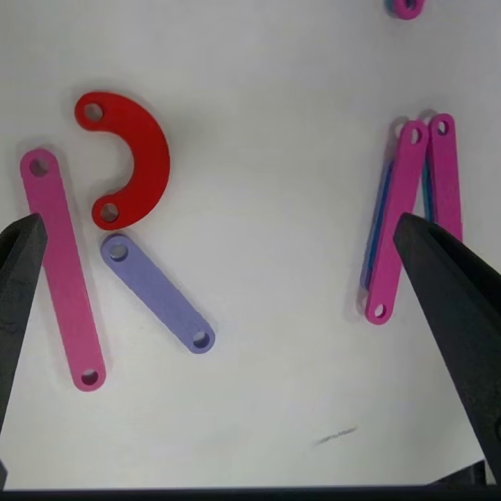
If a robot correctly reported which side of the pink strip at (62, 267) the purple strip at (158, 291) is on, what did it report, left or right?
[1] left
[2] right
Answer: 2
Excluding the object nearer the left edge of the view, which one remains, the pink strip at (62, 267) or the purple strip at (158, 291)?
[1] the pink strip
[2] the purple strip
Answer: 2
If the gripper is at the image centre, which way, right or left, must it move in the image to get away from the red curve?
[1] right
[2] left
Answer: 1
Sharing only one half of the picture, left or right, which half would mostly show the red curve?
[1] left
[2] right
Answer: 1
